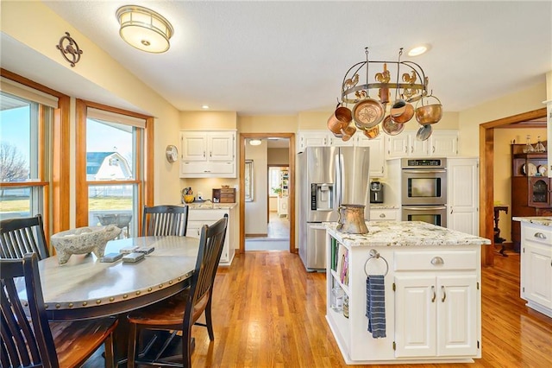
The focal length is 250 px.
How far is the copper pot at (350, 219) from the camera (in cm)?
190.2
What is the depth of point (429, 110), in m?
1.83
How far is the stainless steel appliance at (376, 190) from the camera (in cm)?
415.6
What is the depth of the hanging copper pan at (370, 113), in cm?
180.3
